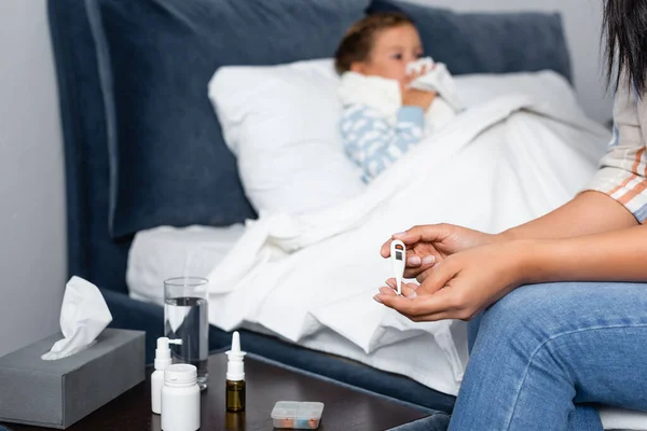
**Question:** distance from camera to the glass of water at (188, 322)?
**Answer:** 5.4 feet

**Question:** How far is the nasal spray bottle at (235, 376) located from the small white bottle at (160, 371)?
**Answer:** 0.3 feet

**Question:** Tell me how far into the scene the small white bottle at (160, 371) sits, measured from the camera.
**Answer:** 5.1 feet

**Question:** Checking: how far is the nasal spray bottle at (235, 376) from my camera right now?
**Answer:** 5.1 feet

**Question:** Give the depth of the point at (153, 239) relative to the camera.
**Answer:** 6.7 feet

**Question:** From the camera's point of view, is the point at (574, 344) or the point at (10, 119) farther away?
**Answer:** the point at (10, 119)

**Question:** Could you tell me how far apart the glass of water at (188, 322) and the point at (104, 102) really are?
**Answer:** 1.8 feet

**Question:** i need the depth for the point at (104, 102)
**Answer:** 6.8 feet

